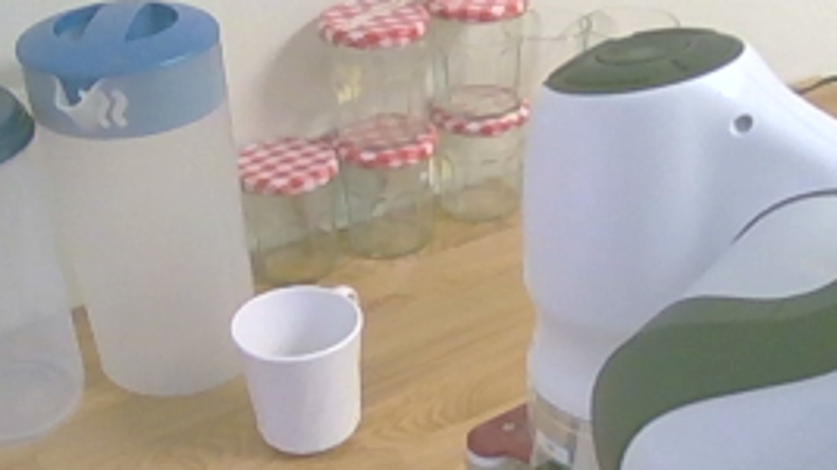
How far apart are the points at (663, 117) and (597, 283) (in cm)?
6.2
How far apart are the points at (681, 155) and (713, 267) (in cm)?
4.5
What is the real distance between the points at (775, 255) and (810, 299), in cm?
4.5
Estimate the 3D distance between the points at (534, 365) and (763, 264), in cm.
13.7
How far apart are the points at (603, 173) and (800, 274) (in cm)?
8.6
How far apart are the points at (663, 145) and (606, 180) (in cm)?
2.2
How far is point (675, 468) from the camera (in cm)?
34.0
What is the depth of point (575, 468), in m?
0.480
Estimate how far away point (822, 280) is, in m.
0.337
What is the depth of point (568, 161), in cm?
41.2
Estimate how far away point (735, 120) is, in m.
0.398
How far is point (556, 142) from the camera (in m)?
0.415
